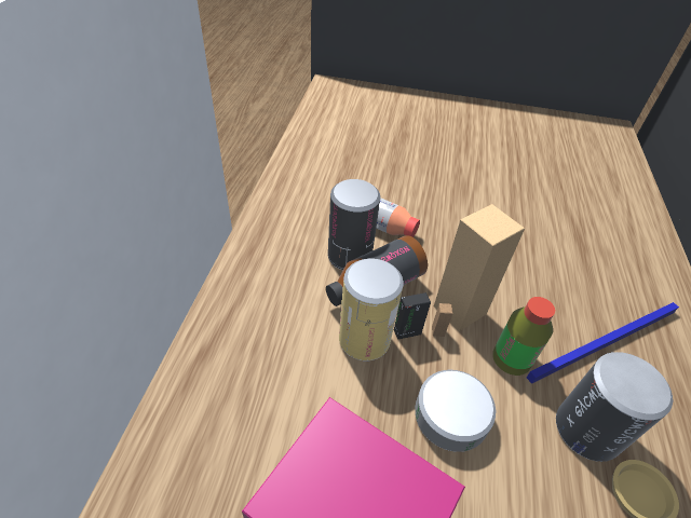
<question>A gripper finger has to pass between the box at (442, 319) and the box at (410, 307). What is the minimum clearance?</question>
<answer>About 0.015 meters.</answer>
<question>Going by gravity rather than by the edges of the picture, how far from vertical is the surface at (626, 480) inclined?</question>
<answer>About 90 deg.</answer>
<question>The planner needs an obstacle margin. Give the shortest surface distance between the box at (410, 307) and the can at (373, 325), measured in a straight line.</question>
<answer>About 0.009 meters.</answer>
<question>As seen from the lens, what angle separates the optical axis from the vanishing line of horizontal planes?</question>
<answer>About 46 deg.</answer>
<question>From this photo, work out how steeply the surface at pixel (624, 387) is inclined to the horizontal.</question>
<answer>About 0 deg.</answer>
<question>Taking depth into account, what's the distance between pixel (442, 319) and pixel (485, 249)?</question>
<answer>About 0.117 meters.</answer>
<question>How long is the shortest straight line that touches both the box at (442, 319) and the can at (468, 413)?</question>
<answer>About 0.067 meters.</answer>
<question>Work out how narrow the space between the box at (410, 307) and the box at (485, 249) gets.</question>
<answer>About 0.040 meters.</answer>
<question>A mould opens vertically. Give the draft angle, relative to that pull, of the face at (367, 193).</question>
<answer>About 90 deg.</answer>
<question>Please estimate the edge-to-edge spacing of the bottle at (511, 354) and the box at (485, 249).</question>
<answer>About 0.042 meters.</answer>
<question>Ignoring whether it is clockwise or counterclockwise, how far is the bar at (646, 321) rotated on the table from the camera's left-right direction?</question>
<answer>About 27 deg.</answer>
